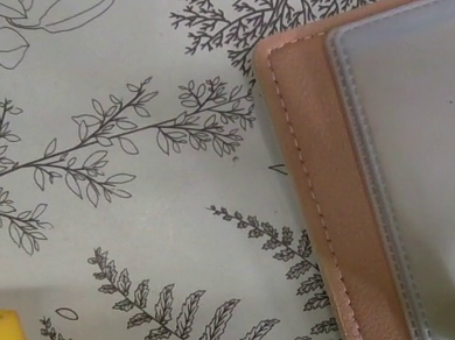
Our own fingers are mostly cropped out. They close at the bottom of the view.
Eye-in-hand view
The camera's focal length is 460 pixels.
Would the card holder at <440, 112> remain out ahead of the end effector after it moves 0.052 m forward? Yes or no?
no
Please say whether the card holder at <440, 112> lies to the right of the robot's hand. Yes or no?
yes
How far is the card holder at <440, 112> displaced vertically from the end effector's aim, in the end effector frame? (Unit: m)
On the wrist cam picture, the card holder at <440, 112> is away from where the fingers aim, vertically, by 0.039 m up.
